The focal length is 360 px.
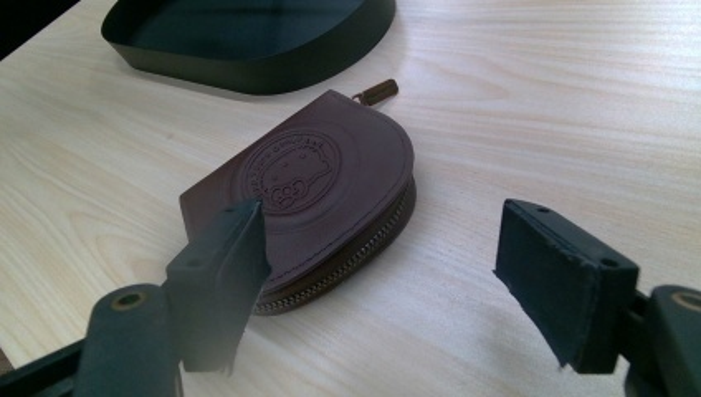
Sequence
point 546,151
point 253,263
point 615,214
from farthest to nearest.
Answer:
point 546,151, point 615,214, point 253,263

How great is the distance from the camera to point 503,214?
3.71 inches

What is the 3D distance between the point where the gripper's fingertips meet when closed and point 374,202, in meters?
0.03

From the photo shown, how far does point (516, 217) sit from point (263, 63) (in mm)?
189

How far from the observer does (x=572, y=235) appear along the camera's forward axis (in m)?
0.08

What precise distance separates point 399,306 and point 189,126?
7.80 inches

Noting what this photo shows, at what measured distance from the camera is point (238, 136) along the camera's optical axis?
233 millimetres

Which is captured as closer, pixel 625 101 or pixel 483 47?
pixel 625 101

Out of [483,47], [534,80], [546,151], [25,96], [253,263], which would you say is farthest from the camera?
[25,96]

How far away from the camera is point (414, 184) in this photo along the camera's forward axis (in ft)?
0.55

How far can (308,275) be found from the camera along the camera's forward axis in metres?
0.14

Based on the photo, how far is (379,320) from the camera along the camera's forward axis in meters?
0.14

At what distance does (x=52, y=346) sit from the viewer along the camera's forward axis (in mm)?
183

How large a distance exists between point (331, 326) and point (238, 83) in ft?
0.59

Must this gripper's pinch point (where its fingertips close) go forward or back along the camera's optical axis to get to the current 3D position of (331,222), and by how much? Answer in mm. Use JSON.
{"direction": "forward", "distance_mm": 31}

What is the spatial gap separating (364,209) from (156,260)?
127 mm

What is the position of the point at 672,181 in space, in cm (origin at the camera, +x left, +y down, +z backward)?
(-12.9, -0.7, -14.3)

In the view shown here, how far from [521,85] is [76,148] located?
32.4cm

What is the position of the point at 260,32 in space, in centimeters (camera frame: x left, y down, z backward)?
(7.4, -13.8, -29.7)

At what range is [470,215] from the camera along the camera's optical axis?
159 millimetres

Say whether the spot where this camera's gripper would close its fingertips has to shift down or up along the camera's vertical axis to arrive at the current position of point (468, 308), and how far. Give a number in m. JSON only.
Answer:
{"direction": "down", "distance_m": 0.036}

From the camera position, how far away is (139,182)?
237mm

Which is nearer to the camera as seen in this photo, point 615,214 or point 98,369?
point 98,369

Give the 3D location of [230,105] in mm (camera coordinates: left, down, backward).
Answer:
(85, -66, -255)

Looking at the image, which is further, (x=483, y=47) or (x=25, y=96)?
(x=25, y=96)

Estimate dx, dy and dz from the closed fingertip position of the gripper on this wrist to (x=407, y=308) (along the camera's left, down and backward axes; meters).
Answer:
(-0.014, 0.038, -0.033)

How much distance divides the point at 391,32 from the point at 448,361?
8.34 inches
